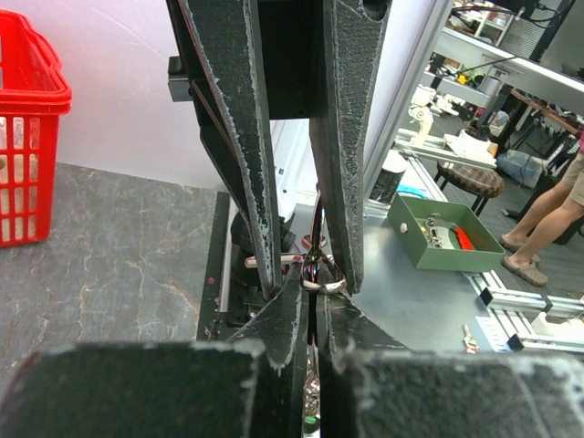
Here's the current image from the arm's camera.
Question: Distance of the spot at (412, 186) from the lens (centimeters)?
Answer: Seen from the camera, the spot at (412, 186) lies at a depth of 108.6 centimeters.

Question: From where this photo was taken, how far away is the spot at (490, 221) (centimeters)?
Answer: In camera coordinates, the spot at (490, 221) has a depth of 289.3 centimeters.

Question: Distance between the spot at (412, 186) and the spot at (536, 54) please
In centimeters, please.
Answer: distance from the spot at (412, 186) to the spot at (536, 54) is roughly 384.6 centimeters

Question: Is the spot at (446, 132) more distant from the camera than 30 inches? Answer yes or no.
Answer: Yes

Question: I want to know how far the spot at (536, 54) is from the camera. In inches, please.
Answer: From where the picture was taken, the spot at (536, 54) is about 151.1 inches away.

